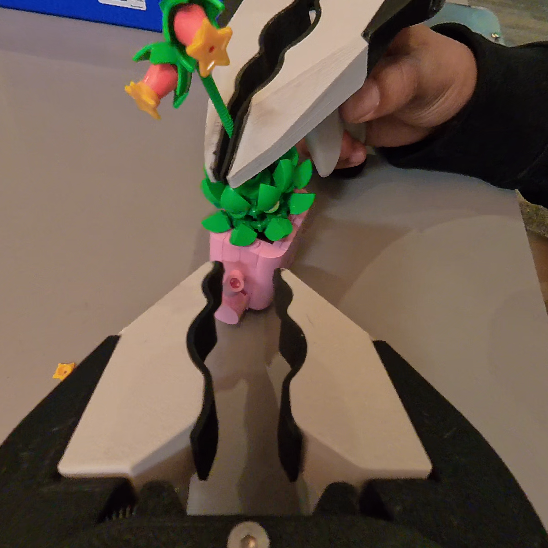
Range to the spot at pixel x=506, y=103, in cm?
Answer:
24.2 centimetres
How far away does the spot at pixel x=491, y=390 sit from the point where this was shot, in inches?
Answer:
7.3 inches
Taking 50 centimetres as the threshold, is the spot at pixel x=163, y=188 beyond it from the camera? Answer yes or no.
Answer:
No
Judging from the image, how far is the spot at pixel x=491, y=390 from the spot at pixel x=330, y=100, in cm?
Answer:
16.3 centimetres
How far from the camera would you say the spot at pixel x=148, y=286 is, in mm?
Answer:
191 millimetres
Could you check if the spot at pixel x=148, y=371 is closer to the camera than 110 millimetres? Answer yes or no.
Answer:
Yes
